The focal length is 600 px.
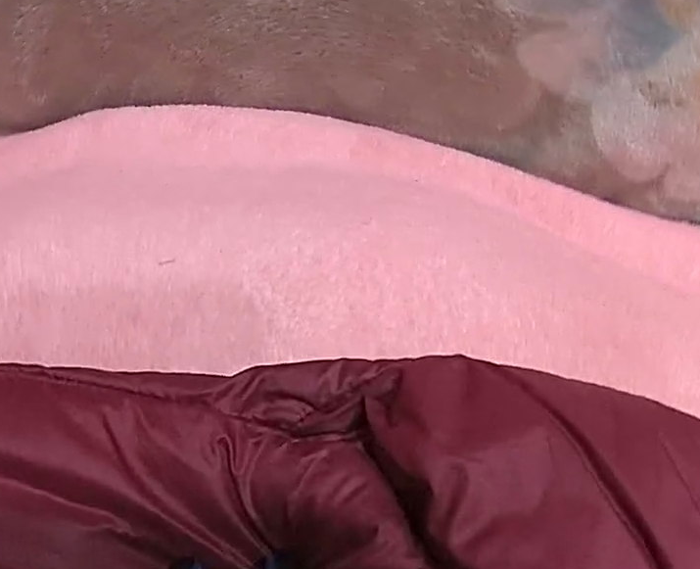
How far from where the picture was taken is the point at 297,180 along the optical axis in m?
0.198

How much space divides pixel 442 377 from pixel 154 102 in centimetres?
17.4

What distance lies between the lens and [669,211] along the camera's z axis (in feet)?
0.881

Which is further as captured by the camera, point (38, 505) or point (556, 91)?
point (556, 91)

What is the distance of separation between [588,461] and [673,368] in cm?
8.0

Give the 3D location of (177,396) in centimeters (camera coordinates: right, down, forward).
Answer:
(-3.6, 2.3, 12.0)

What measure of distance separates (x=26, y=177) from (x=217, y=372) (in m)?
0.119

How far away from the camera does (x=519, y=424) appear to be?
0.364ft

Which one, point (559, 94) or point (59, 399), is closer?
point (59, 399)

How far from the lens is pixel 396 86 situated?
0.233 m

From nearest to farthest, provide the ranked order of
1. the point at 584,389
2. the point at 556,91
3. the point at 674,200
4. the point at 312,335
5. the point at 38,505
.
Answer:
the point at 38,505 < the point at 584,389 < the point at 312,335 < the point at 556,91 < the point at 674,200

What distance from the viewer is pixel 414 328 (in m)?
0.154

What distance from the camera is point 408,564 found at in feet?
0.316

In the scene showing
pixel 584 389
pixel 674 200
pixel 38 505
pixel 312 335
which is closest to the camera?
pixel 38 505

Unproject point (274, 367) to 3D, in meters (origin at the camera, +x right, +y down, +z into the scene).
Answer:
(-0.016, 0.018, 0.128)

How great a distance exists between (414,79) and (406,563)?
187 mm

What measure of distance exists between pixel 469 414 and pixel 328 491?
0.031 metres

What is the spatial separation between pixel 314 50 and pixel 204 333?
12.9cm

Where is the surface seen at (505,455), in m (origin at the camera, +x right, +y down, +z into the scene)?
(0.029, 0.030, 0.106)

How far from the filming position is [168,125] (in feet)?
0.717

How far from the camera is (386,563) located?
3.80 inches

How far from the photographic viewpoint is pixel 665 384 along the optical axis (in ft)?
0.529
